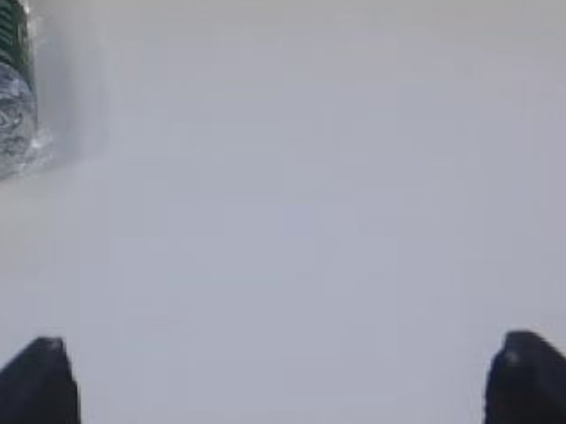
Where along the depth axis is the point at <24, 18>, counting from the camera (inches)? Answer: 16.9 in from the camera.
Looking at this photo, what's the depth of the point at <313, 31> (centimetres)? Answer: It's roughly 47.1 cm from the lens.
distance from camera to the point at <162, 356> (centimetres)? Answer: It's roughly 36.1 cm from the lens.
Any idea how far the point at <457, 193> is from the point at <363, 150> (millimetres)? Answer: About 49 mm apart.
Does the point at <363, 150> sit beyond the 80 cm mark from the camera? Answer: No.
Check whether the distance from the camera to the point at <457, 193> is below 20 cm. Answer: No.
